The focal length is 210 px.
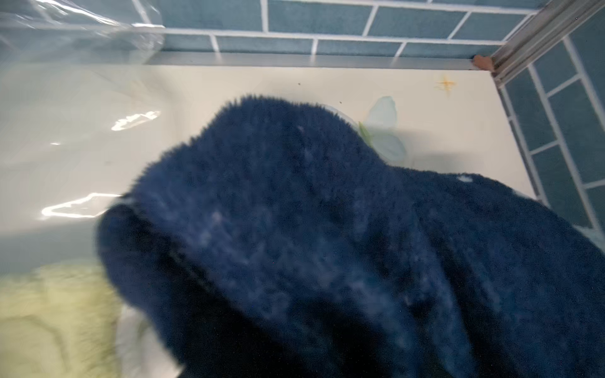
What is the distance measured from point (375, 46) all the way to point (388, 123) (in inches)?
3.95

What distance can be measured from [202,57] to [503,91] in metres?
0.461

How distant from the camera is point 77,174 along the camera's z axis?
194mm

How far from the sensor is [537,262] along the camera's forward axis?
6.7cm

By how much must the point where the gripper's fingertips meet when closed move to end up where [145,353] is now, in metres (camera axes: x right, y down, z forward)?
(-0.105, 0.046, 0.043)

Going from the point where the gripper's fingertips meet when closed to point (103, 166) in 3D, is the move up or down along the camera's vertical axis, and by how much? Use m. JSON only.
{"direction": "up", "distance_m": 0.076}

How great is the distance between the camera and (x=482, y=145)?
275 mm

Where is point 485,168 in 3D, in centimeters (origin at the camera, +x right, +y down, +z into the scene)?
(22.8, -3.1, 26.8)

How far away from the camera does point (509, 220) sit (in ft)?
0.258

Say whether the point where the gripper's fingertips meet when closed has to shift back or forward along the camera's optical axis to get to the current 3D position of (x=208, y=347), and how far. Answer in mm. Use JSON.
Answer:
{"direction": "back", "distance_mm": 47}

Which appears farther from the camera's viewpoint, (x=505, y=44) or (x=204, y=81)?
(x=505, y=44)

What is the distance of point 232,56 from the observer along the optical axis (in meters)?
0.252

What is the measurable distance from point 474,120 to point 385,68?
5.28 inches

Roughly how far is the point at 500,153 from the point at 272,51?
1.036 ft

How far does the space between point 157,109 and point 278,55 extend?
0.488 feet

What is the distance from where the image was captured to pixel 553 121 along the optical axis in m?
0.296

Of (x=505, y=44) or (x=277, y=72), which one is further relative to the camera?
(x=505, y=44)

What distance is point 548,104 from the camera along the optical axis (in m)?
0.299

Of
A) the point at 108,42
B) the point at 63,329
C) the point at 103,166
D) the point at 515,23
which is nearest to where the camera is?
the point at 63,329

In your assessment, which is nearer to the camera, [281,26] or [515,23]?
[281,26]

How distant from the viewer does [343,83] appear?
0.875ft

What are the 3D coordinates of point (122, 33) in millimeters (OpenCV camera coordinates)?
(-192, -159, 224)

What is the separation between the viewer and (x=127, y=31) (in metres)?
0.222

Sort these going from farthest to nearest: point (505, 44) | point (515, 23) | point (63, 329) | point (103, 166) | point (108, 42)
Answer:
1. point (505, 44)
2. point (515, 23)
3. point (108, 42)
4. point (103, 166)
5. point (63, 329)

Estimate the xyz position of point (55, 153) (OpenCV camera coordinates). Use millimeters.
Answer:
(-230, -36, 196)

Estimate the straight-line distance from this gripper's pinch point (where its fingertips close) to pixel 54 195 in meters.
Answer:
0.246

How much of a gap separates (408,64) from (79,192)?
15.83 inches
